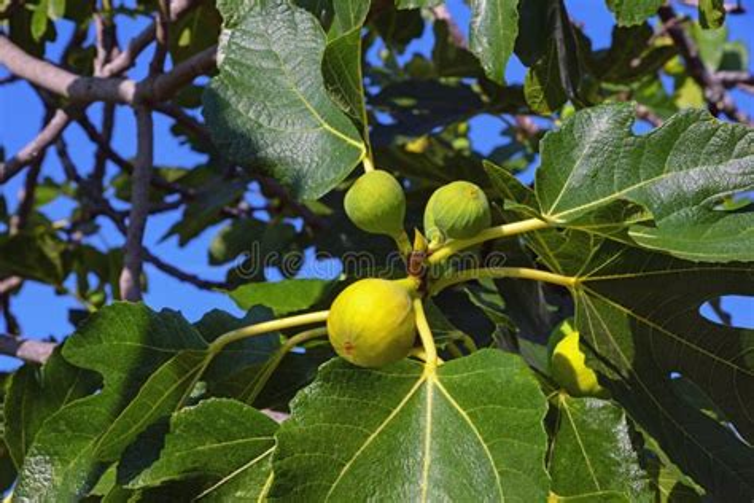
the unripe fig near <373, 322>_width: 4cm
depth to the unripe fig near <373, 322>: 79cm
the leaf stem near <500, 276> distance from lens: 87cm
length of the leaf stem near <500, 276>: 8cm
